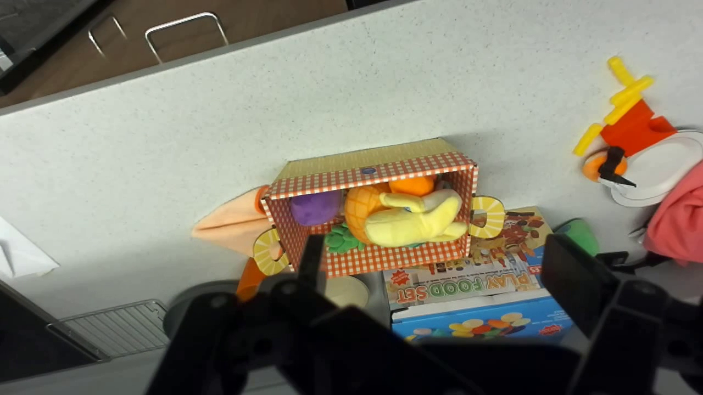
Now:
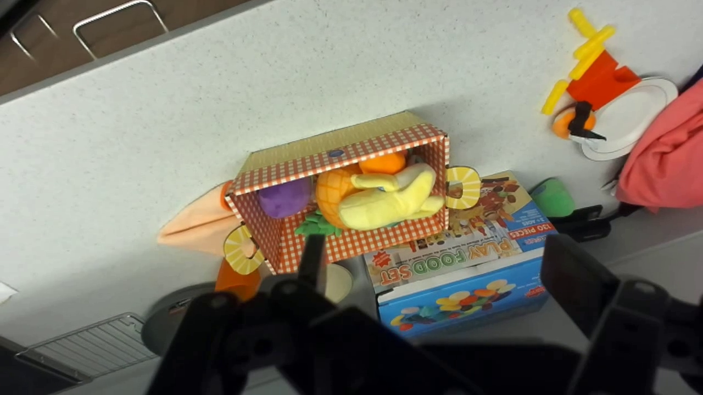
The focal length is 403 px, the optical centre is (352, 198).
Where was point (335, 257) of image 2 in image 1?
[355, 270]
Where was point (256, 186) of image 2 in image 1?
[290, 193]
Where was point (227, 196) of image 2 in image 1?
[263, 199]
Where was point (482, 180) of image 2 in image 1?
[507, 212]
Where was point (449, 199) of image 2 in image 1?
[472, 227]
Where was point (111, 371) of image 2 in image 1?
[129, 354]
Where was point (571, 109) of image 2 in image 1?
[603, 153]
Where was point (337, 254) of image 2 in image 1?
[357, 268]
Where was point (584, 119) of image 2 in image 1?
[615, 164]
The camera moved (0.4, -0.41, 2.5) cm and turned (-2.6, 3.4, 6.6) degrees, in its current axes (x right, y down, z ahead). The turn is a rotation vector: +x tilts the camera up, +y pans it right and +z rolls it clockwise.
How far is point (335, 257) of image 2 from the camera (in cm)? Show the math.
Same point in image 1: (355, 270)
Lens distortion: small
Without the rotation = (355, 270) rotated by (2.6, -3.4, -6.6) degrees = (338, 252)
Parallax in y = 252 − 257 = -5 px, too small to triangulate
Estimated depth ≈ 59.4 cm
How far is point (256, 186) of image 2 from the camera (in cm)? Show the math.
Same point in image 1: (290, 193)
Lens distortion: small
Without the rotation = (290, 193) rotated by (2.6, -3.4, -6.6) degrees = (264, 183)
Parallax in x = 264 − 256 = 8 px, too small to triangulate
Estimated depth ≈ 45.9 cm
